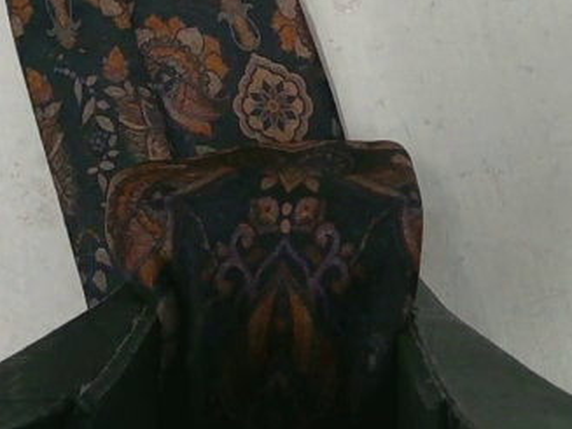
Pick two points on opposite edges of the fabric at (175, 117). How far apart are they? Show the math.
Real size ≈ 6.2 cm
Edge pixels: (46, 154), (323, 76)
Size in pixels = √((323 - 46)² + (154 - 76)²) = 288 px
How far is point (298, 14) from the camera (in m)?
0.163
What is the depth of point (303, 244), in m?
0.109
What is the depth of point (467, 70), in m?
0.156
